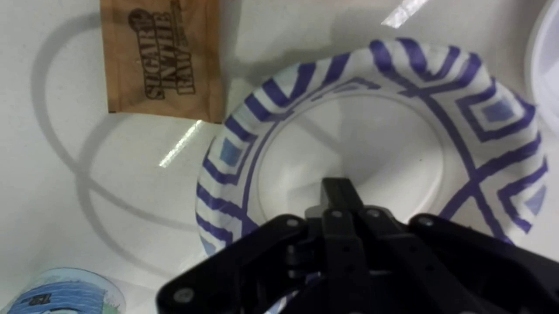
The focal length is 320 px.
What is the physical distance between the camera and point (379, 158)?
17.6 cm

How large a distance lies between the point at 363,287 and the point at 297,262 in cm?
4.5

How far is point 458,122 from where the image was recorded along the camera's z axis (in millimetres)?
152

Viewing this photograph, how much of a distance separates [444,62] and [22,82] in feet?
0.59

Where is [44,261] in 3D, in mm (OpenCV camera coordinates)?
(-149, 64, 200)

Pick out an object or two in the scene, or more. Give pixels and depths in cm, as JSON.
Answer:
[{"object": "cup", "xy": [65, 291], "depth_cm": 18.6}, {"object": "brown sugar packet", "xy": [161, 61], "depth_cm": 13.2}]

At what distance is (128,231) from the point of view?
0.19 m

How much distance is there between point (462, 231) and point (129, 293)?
207 mm

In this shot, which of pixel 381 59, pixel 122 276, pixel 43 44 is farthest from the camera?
pixel 122 276

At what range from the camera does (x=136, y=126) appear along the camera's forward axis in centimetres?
15.8

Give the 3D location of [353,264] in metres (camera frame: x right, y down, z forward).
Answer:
(0.020, 0.030, 0.090)

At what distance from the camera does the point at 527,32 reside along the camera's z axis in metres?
0.15

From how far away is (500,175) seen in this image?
0.15 m

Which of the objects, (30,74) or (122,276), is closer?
(30,74)

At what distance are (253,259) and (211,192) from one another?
4.5 cm

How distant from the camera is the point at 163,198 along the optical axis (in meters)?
0.18

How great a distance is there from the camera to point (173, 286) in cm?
8.8

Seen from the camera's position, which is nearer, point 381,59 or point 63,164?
point 381,59
